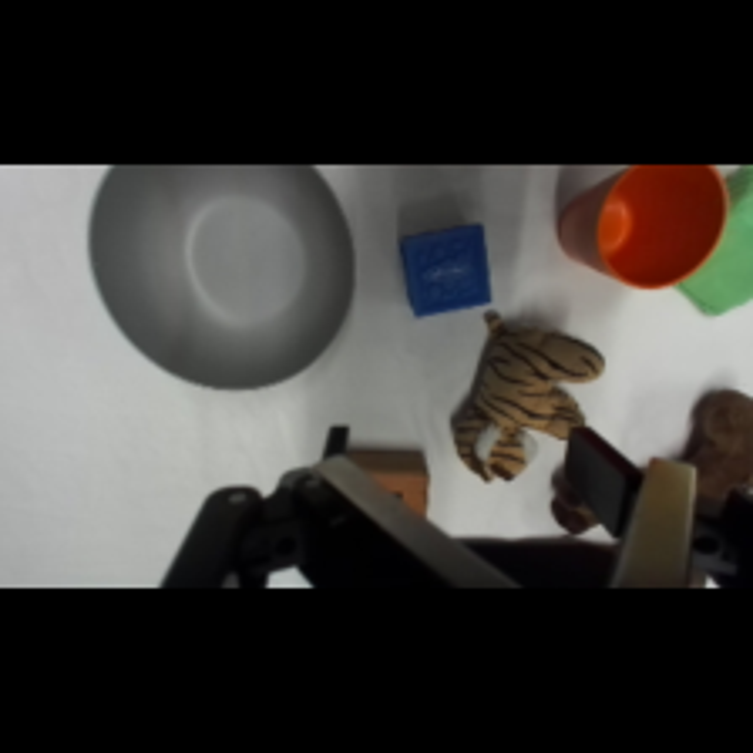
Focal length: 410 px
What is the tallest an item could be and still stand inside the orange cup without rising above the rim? 3 inches
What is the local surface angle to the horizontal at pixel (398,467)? 87 degrees
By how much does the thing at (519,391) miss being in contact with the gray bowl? 5 inches
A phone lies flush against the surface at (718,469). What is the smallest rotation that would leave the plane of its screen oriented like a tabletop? 40 degrees
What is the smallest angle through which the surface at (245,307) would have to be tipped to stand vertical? 88 degrees
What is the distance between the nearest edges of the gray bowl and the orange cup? 6 inches
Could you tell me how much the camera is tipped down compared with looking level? 73 degrees
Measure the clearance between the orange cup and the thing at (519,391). 2 inches
